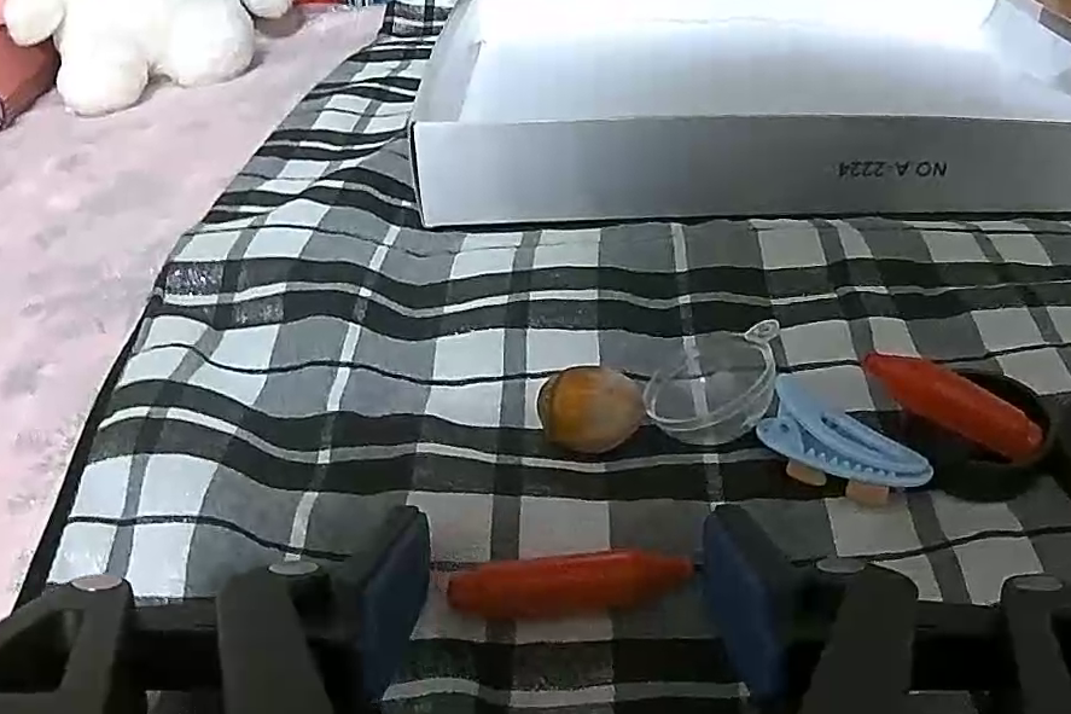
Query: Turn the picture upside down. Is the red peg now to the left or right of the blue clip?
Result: right
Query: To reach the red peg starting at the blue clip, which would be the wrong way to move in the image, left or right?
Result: right
